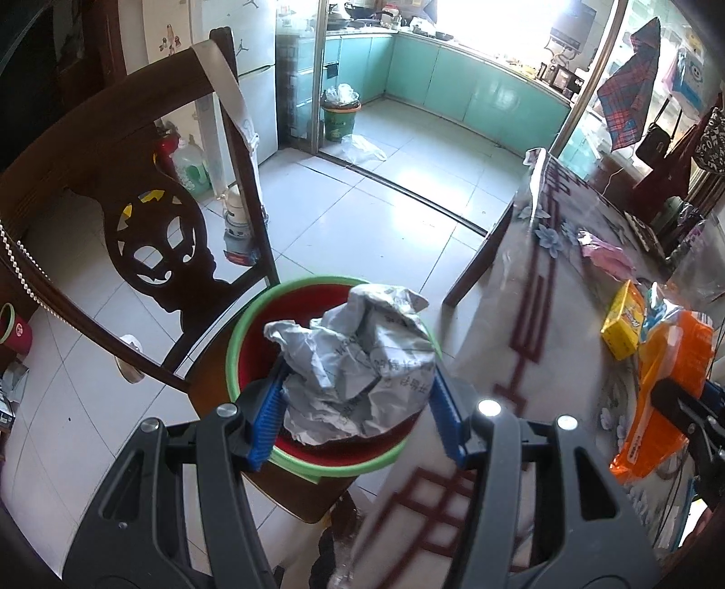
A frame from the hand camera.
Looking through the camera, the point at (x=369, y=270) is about 120.0 centimeters away.
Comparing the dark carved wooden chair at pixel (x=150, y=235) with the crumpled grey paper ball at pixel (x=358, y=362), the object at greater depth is the dark carved wooden chair.
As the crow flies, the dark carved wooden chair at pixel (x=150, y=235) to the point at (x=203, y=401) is 35.1 centimeters.
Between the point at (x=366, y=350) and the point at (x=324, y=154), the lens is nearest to the point at (x=366, y=350).
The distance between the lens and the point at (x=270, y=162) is 155.2 centimeters.
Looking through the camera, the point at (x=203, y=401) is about 47.3 centimeters away.
